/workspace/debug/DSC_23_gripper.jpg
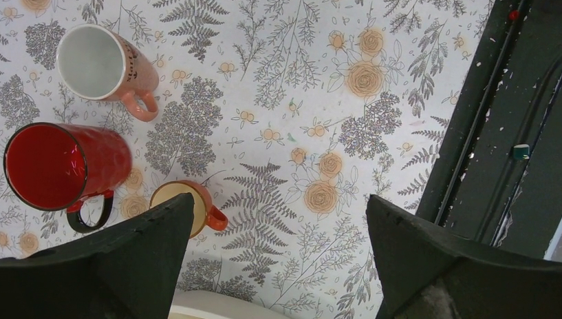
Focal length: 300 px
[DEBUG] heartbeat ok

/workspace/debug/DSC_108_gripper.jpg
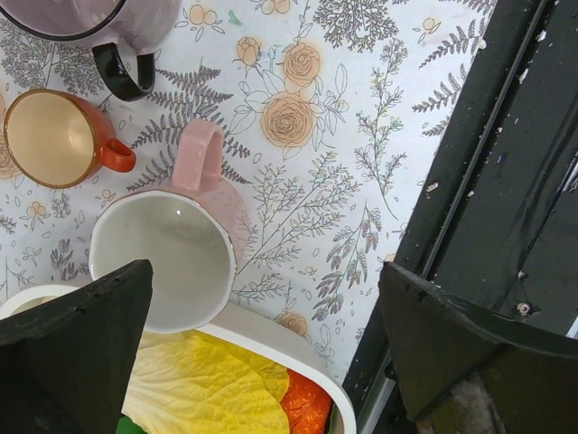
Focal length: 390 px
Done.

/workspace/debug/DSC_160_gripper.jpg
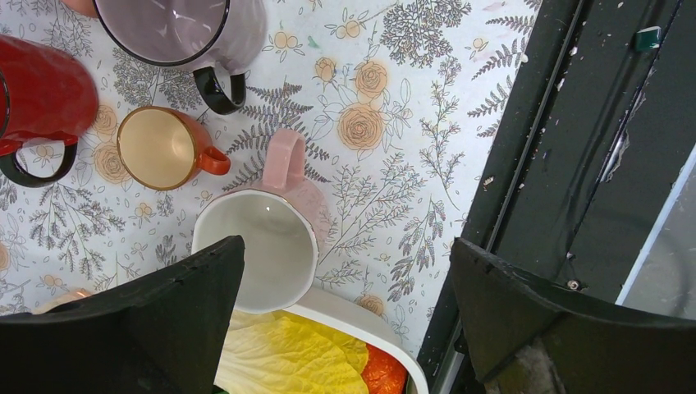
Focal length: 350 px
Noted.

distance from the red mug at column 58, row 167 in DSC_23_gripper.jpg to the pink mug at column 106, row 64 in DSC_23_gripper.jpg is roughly 137 mm
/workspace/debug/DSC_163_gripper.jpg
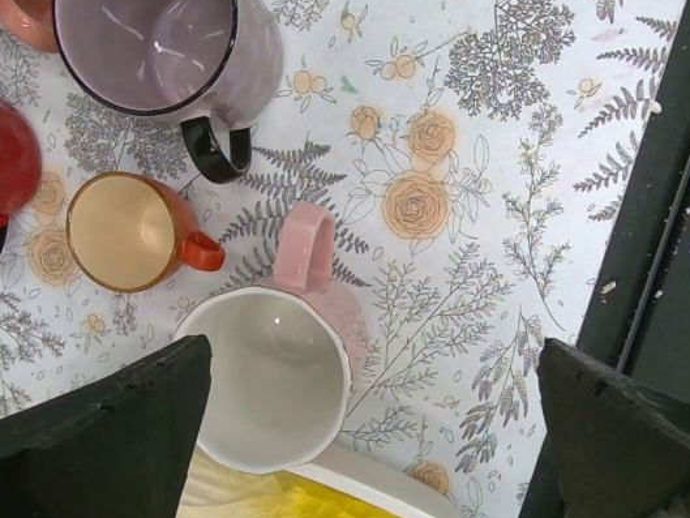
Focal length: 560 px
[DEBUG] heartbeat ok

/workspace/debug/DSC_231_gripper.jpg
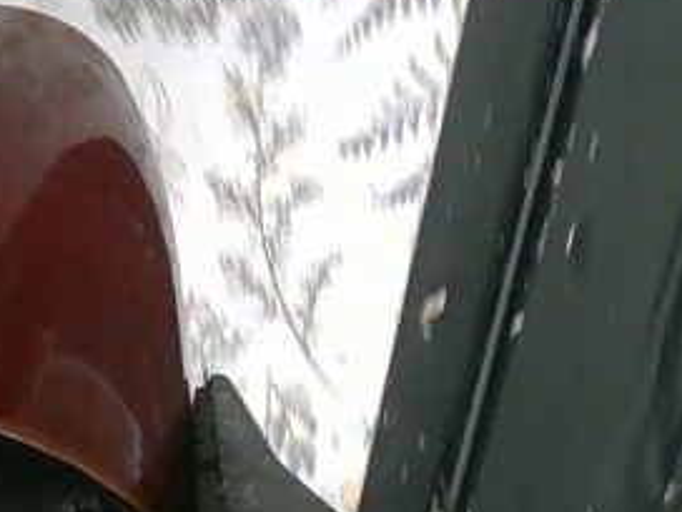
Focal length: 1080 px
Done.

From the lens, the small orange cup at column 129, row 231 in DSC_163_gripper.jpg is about 309 mm away.
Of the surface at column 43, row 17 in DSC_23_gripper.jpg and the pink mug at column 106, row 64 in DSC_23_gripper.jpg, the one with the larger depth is the surface at column 43, row 17 in DSC_23_gripper.jpg.
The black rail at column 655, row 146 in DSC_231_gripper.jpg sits 333 mm from the camera.
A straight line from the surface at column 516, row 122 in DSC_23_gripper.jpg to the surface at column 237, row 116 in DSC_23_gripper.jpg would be 321 mm long.
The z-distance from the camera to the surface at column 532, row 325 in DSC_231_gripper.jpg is 351 mm.
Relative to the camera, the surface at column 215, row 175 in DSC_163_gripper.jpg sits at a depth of 278 mm.
